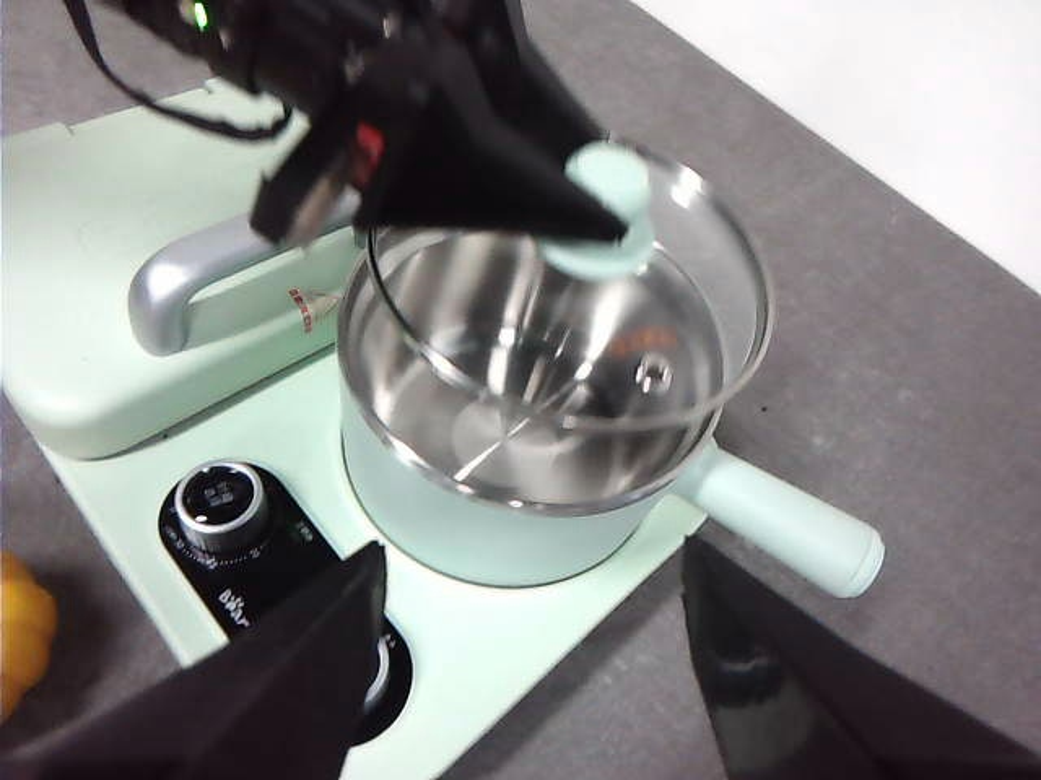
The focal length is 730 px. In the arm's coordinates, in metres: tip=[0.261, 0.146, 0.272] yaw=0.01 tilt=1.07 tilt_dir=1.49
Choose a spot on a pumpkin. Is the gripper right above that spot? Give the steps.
Pumpkin: pixel (26, 605)
Where the gripper would land: below the image
Error right in the image ≈ -0.169 m
Error up in the image ≈ 0.063 m
Image right, in the arm's axes = (cos(yaw), sin(yaw)) = (cos(0.01), sin(0.01)) = (1.000, 0.010)
Image up, in the arm's axes = (-sin(yaw), cos(yaw)) = (-0.010, 1.000)
Move = error right * image right + error up * image up = -0.169 * (1.000, 0.010) + 0.063 * (-0.010, 1.000) = (-0.170, 0.061) m
New position = tip + move = (0.261, 0.146) + (-0.170, 0.061) = (0.091, 0.207) m
Length of the move = sqrt((-0.170)^2 + 0.061^2) = 0.181 m
Lined up (within 0.02 m)? 0.181 >= 0.02, so no
